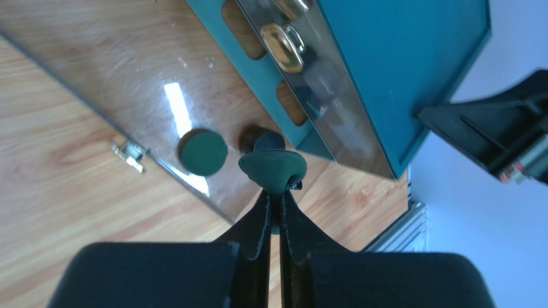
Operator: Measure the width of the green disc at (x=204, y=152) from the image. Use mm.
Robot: Approx. 52 mm.
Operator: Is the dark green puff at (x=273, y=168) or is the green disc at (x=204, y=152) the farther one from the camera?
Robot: The green disc.
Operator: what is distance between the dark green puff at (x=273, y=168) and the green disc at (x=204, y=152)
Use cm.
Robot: Approx. 18.7 cm.
